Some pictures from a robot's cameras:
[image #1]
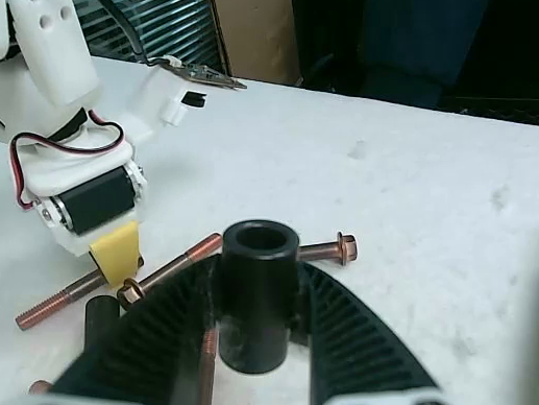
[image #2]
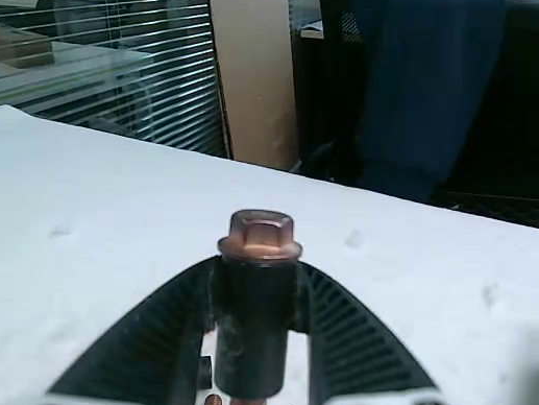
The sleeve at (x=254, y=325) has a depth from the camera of 12.0 cm.
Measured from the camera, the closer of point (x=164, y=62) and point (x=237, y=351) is point (x=237, y=351).
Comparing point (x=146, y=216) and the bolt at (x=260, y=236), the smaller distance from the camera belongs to the bolt at (x=260, y=236).
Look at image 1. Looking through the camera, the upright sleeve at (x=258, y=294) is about 11.9 cm away.
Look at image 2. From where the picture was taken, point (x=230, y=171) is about 43.9 cm away.
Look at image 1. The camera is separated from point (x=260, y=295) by 11.9 cm.
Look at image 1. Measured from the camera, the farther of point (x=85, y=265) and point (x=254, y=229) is point (x=85, y=265).
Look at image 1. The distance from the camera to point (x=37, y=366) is 22.7 cm.
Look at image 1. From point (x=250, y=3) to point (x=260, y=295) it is 82.3 cm.
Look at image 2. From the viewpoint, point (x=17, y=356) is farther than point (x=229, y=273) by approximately 14.4 cm.
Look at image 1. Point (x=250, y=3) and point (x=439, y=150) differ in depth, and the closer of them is point (x=439, y=150).
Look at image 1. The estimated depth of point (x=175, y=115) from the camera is 25.6 cm.
